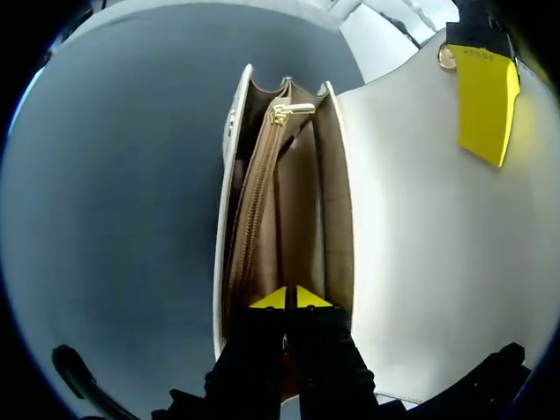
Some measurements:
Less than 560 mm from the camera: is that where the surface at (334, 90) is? Yes
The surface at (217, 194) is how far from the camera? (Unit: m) ~0.182 m
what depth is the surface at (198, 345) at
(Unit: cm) ~14.7 cm
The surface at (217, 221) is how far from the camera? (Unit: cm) ~17.8 cm
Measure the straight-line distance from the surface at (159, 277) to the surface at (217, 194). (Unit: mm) ~104 mm
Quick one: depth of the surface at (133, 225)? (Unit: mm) ~145 mm
